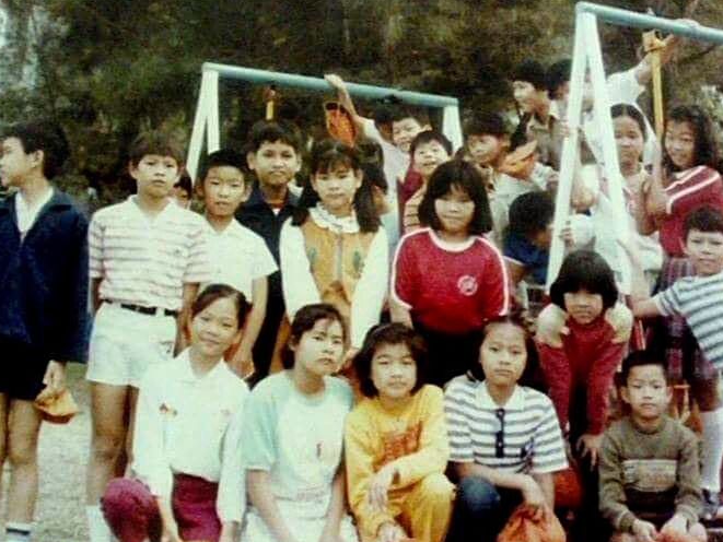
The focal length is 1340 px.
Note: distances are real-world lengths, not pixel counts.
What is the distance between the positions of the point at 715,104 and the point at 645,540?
999 cm

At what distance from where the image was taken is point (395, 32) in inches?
425

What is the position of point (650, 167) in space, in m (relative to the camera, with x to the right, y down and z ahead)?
(1.19, -0.43, 5.59)

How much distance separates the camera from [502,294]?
15.0ft

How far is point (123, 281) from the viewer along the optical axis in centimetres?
442

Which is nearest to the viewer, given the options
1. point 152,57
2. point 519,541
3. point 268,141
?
point 519,541

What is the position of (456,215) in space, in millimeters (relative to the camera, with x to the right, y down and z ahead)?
(325, -189, 4585)

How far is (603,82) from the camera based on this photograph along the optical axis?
4.84 metres

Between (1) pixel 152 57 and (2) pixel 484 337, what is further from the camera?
(1) pixel 152 57

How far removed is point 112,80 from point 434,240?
7.16m

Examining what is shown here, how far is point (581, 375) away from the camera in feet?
14.9

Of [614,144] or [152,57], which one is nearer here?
[614,144]

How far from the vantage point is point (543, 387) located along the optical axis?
4.57m

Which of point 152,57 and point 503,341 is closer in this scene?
point 503,341

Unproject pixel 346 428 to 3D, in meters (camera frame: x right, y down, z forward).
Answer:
(-0.05, 0.51, 4.30)

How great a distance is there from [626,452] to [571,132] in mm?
1196

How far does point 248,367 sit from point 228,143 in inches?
272

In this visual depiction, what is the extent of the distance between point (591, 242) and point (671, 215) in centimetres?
50

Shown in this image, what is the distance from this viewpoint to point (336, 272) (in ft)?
15.8

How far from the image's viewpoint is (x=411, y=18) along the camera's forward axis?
1086 cm

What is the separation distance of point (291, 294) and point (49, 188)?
929 millimetres

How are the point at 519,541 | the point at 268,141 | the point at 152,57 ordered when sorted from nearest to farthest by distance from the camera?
the point at 519,541 → the point at 268,141 → the point at 152,57

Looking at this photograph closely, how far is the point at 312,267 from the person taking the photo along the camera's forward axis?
481 cm
